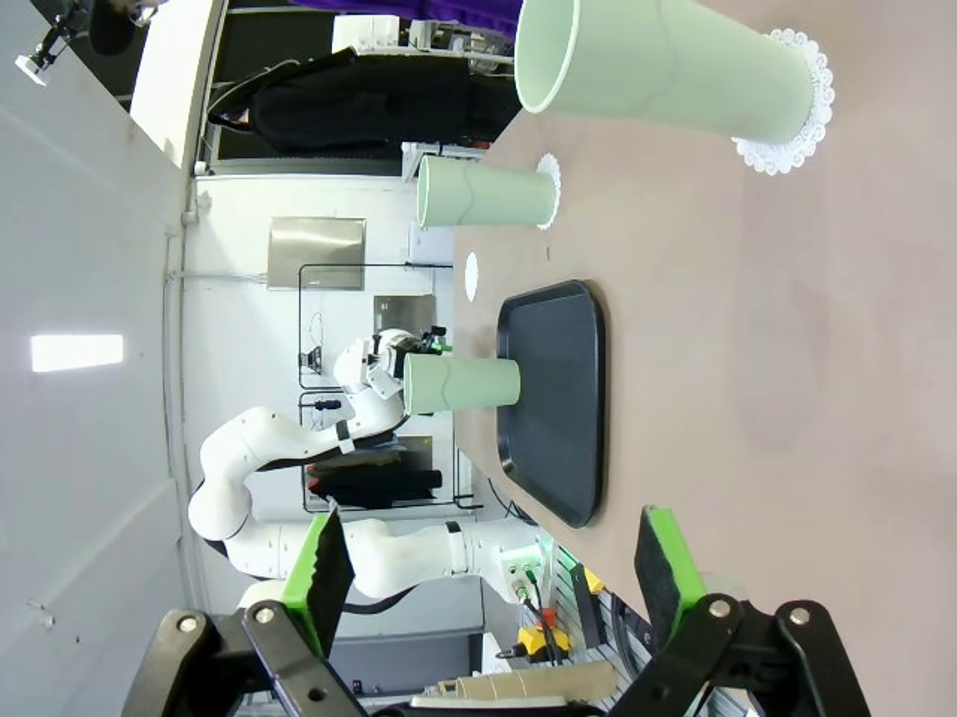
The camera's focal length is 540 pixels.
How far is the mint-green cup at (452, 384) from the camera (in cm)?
76.1
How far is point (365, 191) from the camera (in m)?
4.349
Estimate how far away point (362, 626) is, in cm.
424.9
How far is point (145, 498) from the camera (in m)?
3.203
